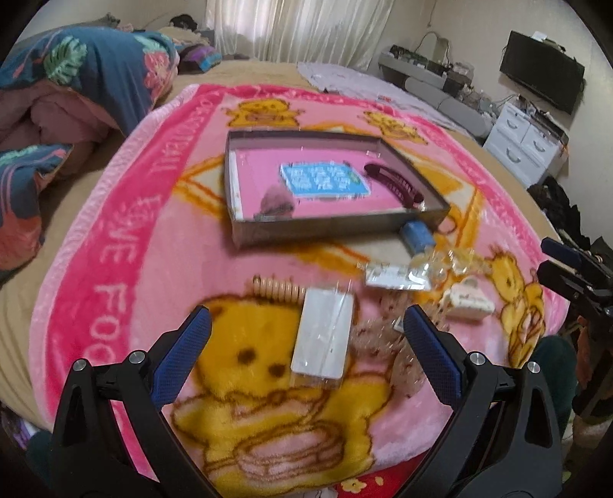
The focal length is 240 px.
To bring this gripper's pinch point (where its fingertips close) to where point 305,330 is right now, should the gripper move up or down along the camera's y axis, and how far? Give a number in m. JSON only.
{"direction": "down", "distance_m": 0.031}

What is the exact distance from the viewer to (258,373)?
0.157 meters

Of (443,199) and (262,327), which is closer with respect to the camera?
(262,327)

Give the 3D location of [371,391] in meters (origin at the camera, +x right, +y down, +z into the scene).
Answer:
(0.054, 0.121, 0.161)

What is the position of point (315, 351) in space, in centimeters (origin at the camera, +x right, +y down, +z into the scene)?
(0.7, 8.2, 16.6)

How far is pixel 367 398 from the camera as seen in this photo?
157 millimetres

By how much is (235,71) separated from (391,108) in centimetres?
80.1

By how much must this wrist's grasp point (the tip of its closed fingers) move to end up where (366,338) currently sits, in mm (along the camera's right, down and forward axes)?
(48, 41, 43)

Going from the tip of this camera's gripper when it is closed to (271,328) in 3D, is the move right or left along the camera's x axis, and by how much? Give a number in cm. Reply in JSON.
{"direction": "left", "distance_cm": 2.8}

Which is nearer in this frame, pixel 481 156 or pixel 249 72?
pixel 481 156

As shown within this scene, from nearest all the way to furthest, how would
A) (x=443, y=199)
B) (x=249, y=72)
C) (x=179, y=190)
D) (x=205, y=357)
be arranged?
(x=205, y=357)
(x=179, y=190)
(x=443, y=199)
(x=249, y=72)

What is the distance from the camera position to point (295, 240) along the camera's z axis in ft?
0.827

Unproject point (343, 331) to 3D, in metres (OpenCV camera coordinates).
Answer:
(0.030, 0.069, 0.174)

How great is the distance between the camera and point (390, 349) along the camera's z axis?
0.164 metres

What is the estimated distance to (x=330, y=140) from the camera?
1.355ft

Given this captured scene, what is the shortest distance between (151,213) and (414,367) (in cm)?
33.1

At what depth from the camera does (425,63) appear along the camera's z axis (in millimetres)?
1918

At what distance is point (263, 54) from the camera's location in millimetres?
1951

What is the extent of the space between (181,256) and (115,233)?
0.363 ft

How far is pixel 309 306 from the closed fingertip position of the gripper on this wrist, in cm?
5.3

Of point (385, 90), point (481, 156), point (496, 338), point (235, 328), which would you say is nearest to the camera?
point (235, 328)

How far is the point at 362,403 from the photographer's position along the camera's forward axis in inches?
6.11

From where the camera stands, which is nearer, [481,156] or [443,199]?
[443,199]

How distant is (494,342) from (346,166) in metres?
0.352

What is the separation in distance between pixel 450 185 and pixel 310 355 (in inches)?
18.20

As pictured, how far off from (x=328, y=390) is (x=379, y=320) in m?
0.070

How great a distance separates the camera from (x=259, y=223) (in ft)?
0.717
